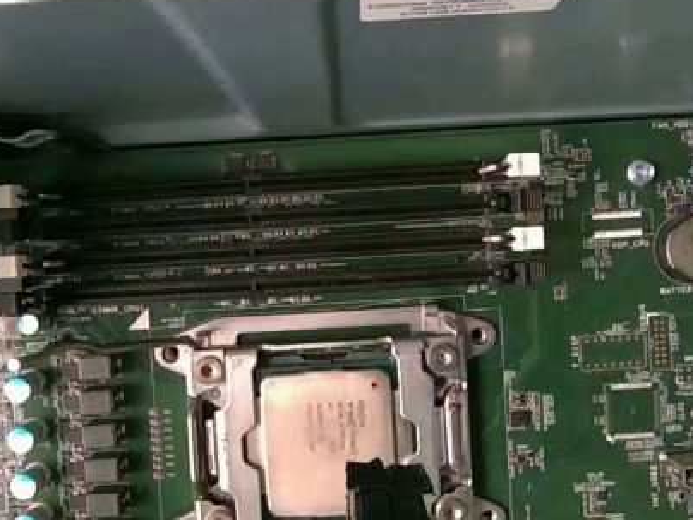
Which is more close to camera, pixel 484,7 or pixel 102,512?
Pixel 484,7
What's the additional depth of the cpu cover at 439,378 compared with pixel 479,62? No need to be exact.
Roughly 7 cm
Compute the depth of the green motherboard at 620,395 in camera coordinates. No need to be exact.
Roughly 21 cm
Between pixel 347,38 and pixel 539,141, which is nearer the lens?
Pixel 347,38
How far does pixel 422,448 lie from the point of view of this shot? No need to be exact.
Roughly 20 cm
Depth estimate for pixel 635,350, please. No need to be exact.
Roughly 21 cm
